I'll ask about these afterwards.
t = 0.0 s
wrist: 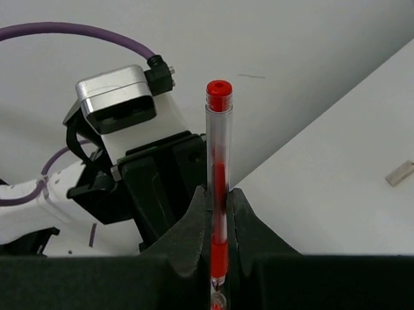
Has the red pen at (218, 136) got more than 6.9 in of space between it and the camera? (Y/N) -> N
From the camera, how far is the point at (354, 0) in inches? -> 32 in
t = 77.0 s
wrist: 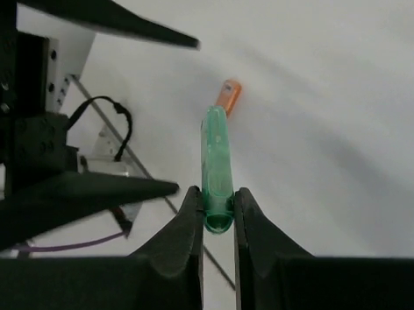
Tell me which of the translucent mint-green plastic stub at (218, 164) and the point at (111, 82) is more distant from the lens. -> the point at (111, 82)
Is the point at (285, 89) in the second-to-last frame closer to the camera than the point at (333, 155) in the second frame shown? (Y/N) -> N
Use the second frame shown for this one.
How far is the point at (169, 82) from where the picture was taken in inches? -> 23 in
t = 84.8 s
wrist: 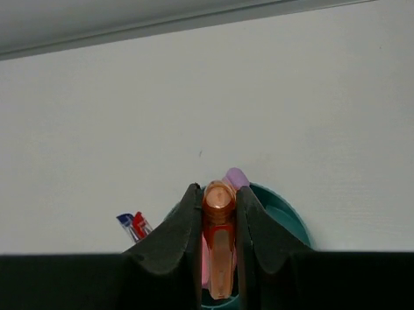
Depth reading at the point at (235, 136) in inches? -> 17 in
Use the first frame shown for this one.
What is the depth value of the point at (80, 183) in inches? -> 15 in
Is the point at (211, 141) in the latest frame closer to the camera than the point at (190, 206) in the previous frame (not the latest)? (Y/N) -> N
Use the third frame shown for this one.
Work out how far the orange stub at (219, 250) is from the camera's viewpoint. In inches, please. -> 5 in
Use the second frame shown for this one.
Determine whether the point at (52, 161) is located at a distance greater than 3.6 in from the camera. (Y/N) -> Y
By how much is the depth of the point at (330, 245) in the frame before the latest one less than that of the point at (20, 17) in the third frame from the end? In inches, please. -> 12 in
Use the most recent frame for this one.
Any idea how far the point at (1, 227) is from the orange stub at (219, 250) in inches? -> 21 in
